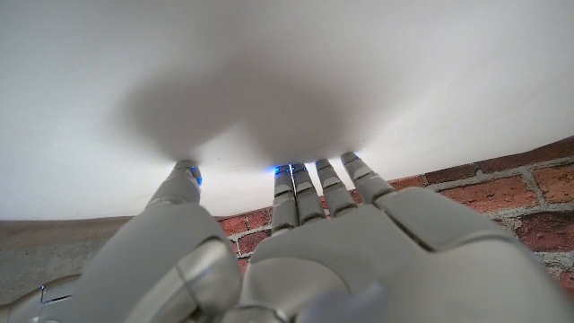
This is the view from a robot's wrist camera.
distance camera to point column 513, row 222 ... 13.7 in
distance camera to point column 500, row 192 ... 14.6 in
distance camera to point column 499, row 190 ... 14.7 in
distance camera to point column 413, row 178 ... 18.3 in
